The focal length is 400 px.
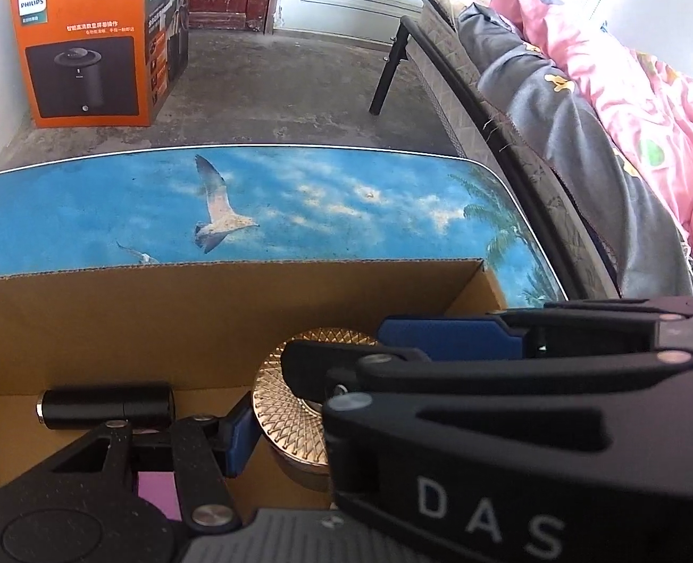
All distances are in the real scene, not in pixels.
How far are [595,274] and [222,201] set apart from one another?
1.421 feet

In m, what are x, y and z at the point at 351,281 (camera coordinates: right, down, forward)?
(0.002, 0.000, 0.156)

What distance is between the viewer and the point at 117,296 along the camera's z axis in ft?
0.429

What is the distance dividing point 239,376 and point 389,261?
11.1 cm

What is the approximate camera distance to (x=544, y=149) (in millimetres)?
484

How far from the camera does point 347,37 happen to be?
5.349ft

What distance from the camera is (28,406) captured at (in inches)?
6.79

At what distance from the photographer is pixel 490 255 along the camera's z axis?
1.121 ft

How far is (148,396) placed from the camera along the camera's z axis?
18.4 centimetres

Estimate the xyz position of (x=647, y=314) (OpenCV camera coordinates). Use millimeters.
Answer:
(86, 8, 89)

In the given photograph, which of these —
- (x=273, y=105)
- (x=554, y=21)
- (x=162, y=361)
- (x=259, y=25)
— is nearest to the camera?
(x=162, y=361)

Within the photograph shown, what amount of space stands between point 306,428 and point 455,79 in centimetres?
87.1

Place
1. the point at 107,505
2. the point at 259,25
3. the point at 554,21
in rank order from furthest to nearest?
the point at 259,25 > the point at 554,21 > the point at 107,505

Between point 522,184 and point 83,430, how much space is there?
67.2 centimetres

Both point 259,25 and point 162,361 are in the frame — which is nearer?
point 162,361

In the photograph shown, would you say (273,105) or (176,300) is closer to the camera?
(176,300)

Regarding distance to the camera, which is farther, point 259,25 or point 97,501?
point 259,25

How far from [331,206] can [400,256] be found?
7.0 centimetres

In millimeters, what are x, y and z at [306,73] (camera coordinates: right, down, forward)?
(-147, -816, 1396)

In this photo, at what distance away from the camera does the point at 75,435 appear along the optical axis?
6.88 inches

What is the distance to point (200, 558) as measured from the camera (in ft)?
0.149

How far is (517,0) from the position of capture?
62.8 cm
